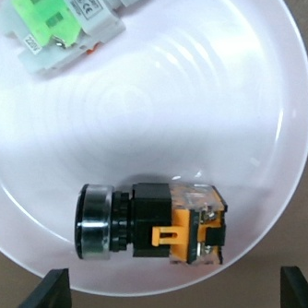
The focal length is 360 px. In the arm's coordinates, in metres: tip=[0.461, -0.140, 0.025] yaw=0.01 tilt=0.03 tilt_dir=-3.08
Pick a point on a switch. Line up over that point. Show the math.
Switch: at (151, 220)
Where the gripper would land: (175, 269)
Offset right in the image: about -0.010 m
Offset up in the image: about 0.026 m
Image right, in the arm's axes = (cos(yaw), sin(yaw)) = (cos(0.01), sin(0.01)) = (1.000, 0.010)
Image up, in the arm's axes = (-sin(yaw), cos(yaw)) = (-0.010, 1.000)
Move = offset right * image right + offset up * image up = -0.010 * (1.000, 0.010) + 0.026 * (-0.010, 1.000) = (-0.010, 0.026) m
Target = tip + move = (0.461, -0.140) + (-0.010, 0.026) = (0.451, -0.114) m
Length of the move = sqrt((-0.010)^2 + 0.026^2) = 0.028 m
Lined up to begin with (within 0.02 m)? 0.028 >= 0.02, so no
